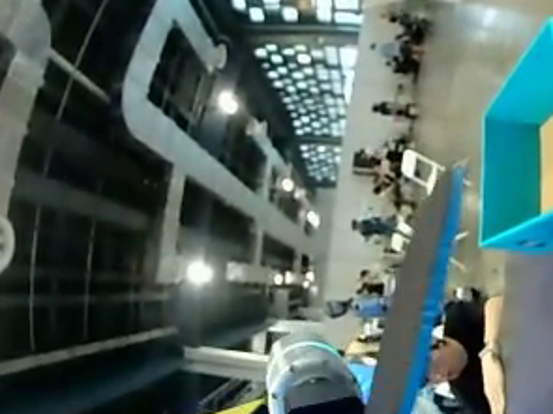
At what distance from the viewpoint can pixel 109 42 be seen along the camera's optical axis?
4595mm

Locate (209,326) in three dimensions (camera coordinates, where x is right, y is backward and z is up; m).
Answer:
(-1.345, -7.091, -2.134)

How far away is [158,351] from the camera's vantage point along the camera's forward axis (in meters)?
6.122

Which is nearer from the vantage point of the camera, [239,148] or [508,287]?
[508,287]

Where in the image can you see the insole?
[417,313]

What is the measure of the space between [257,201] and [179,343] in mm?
3029

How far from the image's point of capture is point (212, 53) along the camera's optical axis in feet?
22.625

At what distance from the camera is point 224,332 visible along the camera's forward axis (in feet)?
23.461

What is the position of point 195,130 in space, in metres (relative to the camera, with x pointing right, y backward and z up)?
(-1.483, -6.858, 1.352)

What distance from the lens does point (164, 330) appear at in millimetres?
6316

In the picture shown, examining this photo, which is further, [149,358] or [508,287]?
[149,358]

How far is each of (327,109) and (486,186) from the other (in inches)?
266.56

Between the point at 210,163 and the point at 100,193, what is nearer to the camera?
the point at 100,193

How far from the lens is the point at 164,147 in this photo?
20.184ft

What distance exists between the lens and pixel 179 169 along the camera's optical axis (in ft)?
21.389

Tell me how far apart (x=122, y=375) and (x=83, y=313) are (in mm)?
1247

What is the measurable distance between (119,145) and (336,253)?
158.29 inches

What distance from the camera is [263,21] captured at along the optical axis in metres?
7.079
